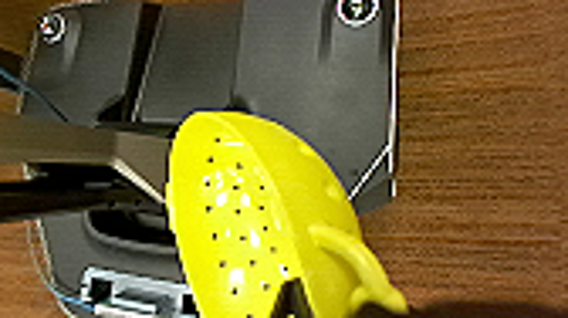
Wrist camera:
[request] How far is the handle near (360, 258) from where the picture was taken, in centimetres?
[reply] 12.4 centimetres or so.
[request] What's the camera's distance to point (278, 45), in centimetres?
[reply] 45.3 centimetres or so.
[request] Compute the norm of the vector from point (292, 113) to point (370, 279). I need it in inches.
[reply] It comes to 12.9 inches.
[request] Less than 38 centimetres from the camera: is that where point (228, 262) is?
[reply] Yes
